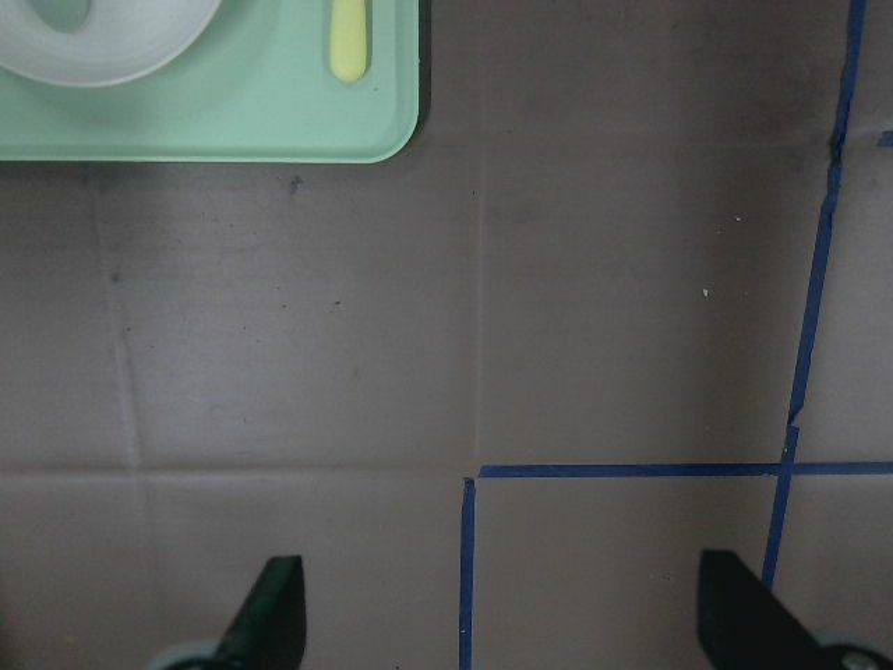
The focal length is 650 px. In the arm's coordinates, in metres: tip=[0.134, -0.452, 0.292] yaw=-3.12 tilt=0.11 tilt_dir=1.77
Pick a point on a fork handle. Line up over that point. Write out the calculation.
Fork handle: pixel (346, 43)
Spot straight below the gripper: (461, 330)
Offset right in the image ≈ -0.066 m
Offset up in the image ≈ 0.182 m
Image right, in the arm's axes = (cos(yaw), sin(yaw)) = (cos(-3.12), sin(-3.12)) = (-1.000, -0.022)
Image up, in the arm's axes = (-sin(yaw), cos(yaw)) = (0.022, -1.000)
Move = offset right × image right + offset up × image up = -0.066 × (-1.000, -0.022) + 0.182 × (0.022, -1.000) = (0.070, -0.181) m
Goal = tip + move = (0.134, -0.452) + (0.070, -0.181) = (0.204, -0.633) m
Distance to move = √(0.070² + (-0.181)²) = 0.194 m
Lined up to begin with (within 0.02 m)? 0.194 ≥ 0.02, so no
